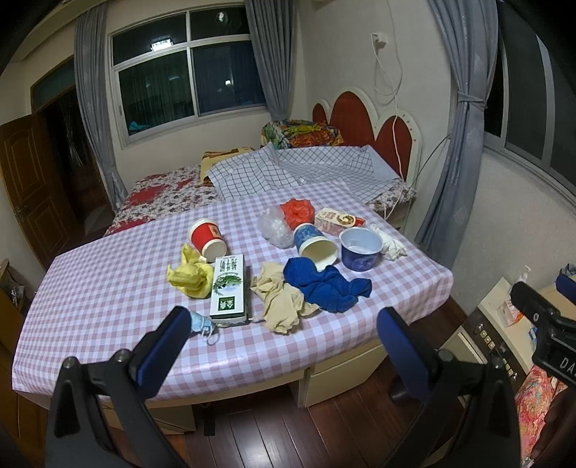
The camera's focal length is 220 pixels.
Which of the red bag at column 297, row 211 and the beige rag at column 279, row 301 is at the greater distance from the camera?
The red bag.
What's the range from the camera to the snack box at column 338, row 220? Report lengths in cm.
47.3 cm.
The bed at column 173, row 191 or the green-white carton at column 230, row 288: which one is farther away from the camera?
The bed.
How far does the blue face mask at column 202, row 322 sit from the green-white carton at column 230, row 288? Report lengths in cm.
7.1 cm.
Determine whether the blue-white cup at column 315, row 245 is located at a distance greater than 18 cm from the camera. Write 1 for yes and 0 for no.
1
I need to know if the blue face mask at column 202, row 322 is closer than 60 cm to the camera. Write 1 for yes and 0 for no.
1
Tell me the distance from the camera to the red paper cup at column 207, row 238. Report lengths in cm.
41.6 cm.
